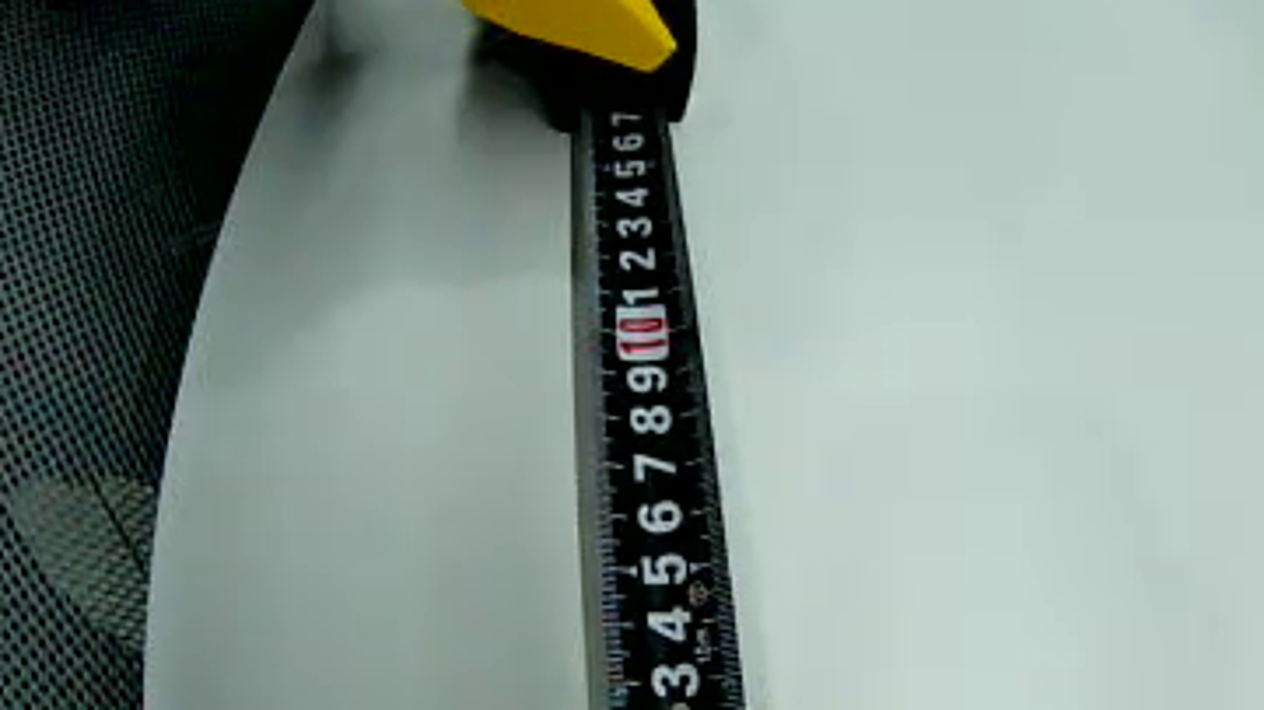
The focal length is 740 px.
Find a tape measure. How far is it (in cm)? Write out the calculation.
Position in the image: (660, 582)
Endpoints: (584, 491), (717, 478)
Size in pixels = sqrt((717 - 584)^2 + (491 - 478)^2) = 134 px
Physical size ≈ 2.4 cm
Distance = focal length * physical size / size in pixels = 740 * 2.4 / 134 = 13.3 cm
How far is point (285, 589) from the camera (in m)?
0.140
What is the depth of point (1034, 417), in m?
0.150
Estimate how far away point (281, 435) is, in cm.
15.3
